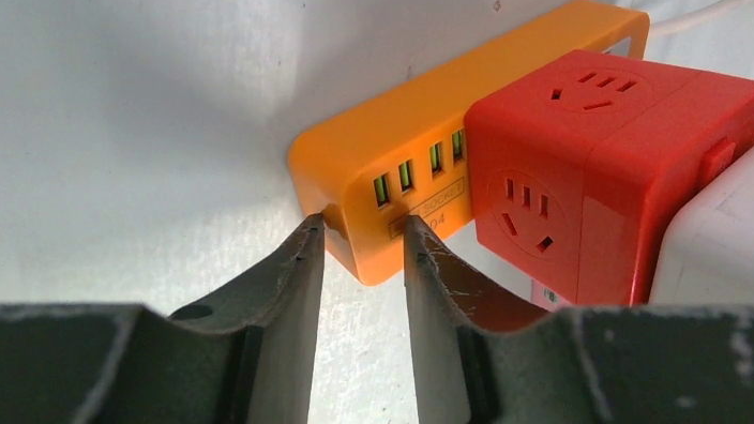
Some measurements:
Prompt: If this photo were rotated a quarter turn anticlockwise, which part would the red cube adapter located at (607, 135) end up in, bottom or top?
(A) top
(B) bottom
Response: A

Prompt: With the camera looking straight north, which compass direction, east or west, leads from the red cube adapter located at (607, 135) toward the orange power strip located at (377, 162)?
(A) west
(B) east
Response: A

